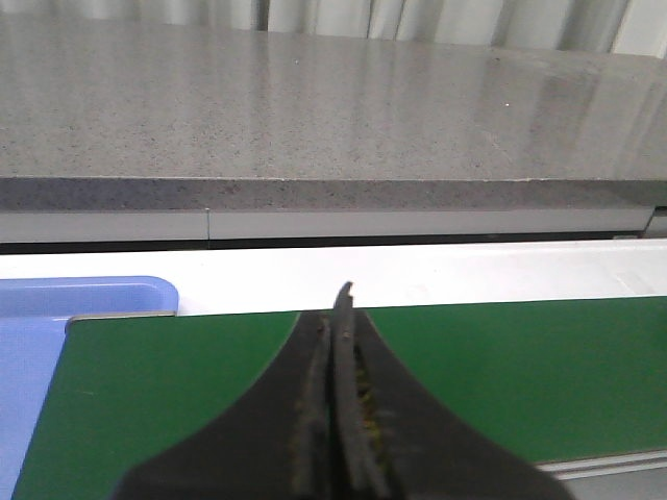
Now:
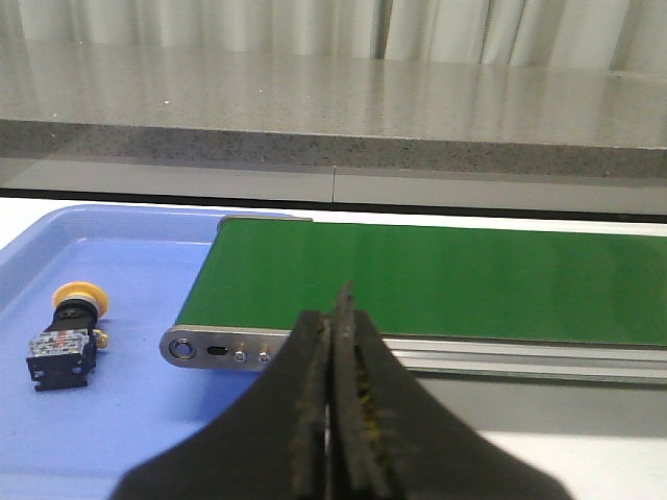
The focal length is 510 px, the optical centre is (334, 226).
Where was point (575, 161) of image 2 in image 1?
[448, 194]
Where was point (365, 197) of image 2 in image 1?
[243, 233]
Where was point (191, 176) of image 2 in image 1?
[39, 224]
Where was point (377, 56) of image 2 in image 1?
[260, 26]
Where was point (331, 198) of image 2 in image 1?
[207, 235]
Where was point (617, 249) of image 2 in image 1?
[476, 324]
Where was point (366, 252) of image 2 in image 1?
[231, 361]
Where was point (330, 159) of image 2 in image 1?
[201, 202]
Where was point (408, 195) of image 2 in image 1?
[287, 229]
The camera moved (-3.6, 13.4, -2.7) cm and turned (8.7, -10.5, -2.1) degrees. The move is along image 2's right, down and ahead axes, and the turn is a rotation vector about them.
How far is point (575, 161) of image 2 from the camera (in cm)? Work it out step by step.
Match in image 1: (448, 194)
Lens distortion: small
Without the rotation = (448, 194) rotated by (-8.7, 10.5, 2.1) degrees = (552, 279)
Disparity in y = 279 - 161 = 118 px
Pixels from centre = 279 - 226 = 53 px
Depth = (focal length * move down - pixels from centre * move ahead) / disparity = (510 * 13.4 - 53 * (-2.7)) / 118 = (6834 - (-143.1)) / 118 = 6977.1 / 118 = 59.1 cm
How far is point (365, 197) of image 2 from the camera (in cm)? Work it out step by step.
Match in image 1: (243, 233)
Lens distortion: small
Without the rotation = (243, 233) rotated by (-8.7, 10.5, 2.1) degrees = (335, 309)
Disparity in y = 309 - 197 = 112 px
Pixels from centre = 309 - 226 = 83 px
Depth = (focal length * move down - pixels from centre * move ahead) / disparity = (510 * 13.4 - 83 * (-2.7)) / 112 = (6834 - (-224.1)) / 112 = 7058.1 / 112 = 63.0 cm
